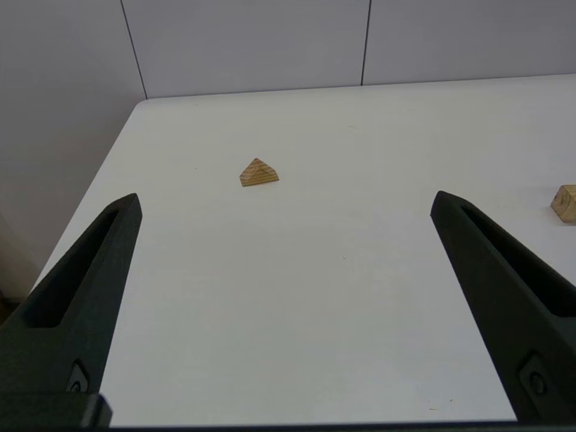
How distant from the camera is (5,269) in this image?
43.49 inches

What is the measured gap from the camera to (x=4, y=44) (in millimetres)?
632

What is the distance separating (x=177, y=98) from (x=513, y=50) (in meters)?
0.602

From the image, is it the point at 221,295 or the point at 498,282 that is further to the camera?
the point at 221,295

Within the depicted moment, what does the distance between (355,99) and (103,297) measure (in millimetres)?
657

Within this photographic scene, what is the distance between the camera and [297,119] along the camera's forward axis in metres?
0.633

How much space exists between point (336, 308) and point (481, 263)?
10.40 inches

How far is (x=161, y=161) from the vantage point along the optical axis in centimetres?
54.0

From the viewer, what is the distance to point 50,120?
72.8 cm

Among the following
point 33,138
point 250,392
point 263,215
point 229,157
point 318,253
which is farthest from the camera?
point 33,138

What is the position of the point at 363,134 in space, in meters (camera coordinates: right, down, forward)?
(0.112, -0.121, 0.588)

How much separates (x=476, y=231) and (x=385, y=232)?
1.087 feet

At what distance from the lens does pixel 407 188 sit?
0.487 meters

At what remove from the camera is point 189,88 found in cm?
70.5

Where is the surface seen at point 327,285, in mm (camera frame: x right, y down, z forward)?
(37, 67, 372)

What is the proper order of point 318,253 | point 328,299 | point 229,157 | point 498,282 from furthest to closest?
point 229,157 > point 318,253 > point 328,299 > point 498,282

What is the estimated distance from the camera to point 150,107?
2.220 feet

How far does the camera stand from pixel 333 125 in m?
0.613

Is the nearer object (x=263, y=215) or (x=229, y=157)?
(x=263, y=215)

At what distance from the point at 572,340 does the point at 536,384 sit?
1.4 centimetres

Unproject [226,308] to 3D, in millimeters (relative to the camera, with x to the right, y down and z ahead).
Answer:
(-57, 85, 352)

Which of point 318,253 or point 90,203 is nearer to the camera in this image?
point 318,253

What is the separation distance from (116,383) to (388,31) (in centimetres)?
65.3
